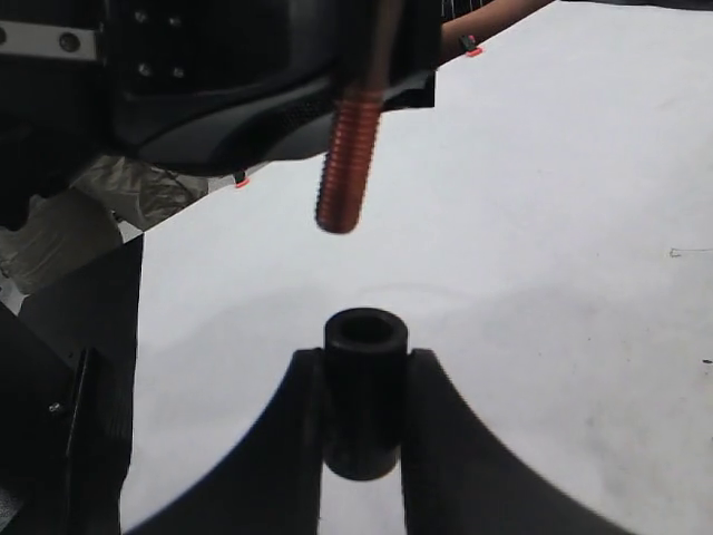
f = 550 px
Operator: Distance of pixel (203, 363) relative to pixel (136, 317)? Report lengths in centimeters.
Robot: About 13.5 cm
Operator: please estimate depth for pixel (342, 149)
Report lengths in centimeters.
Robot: About 10.6 cm
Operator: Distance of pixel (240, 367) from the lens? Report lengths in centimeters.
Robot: About 38.5 cm
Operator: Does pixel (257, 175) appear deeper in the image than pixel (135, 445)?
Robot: Yes
